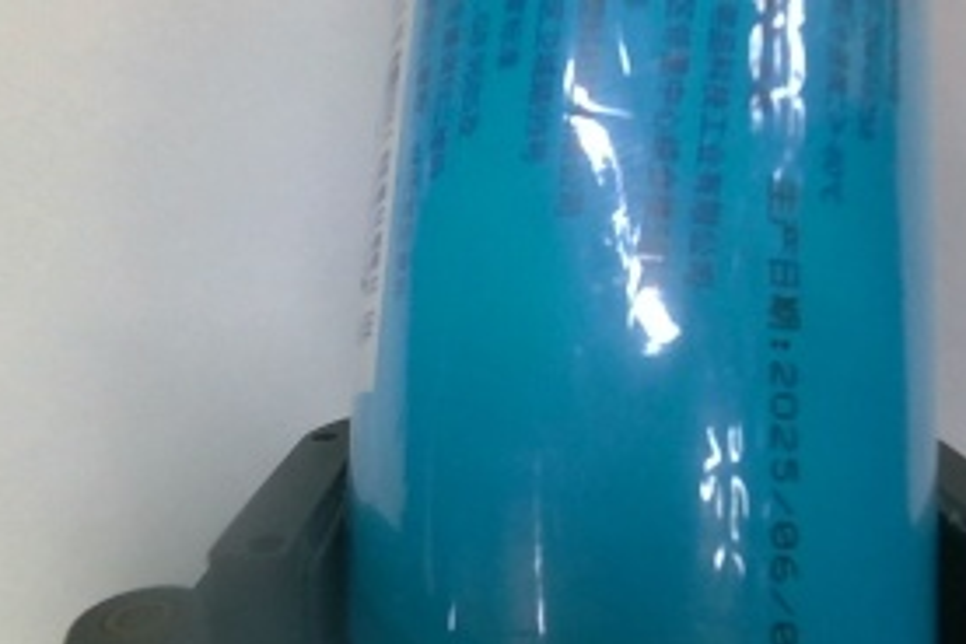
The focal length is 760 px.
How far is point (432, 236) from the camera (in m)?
0.065
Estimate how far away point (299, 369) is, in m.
0.126
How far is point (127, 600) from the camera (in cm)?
6.7
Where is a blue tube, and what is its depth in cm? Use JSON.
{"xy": [642, 432], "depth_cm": 5.9}
